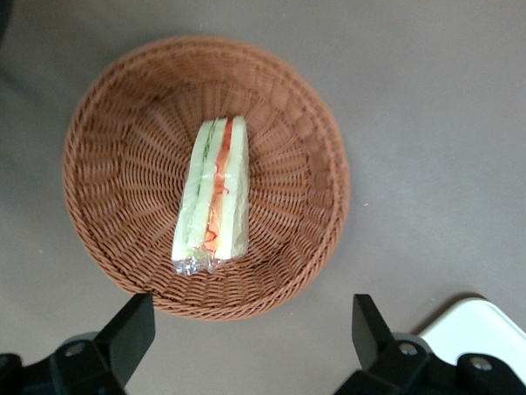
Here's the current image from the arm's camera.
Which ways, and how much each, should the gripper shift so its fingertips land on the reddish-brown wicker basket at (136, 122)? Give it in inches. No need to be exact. 6 left, then 4 up, then 9 forward
